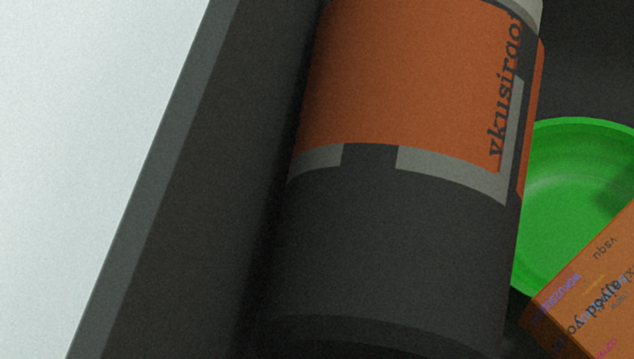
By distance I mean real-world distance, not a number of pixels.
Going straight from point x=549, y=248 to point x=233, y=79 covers 7.1 inches.
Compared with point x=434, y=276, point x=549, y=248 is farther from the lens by 3.7 inches.
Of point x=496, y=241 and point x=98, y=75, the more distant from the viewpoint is point x=98, y=75.
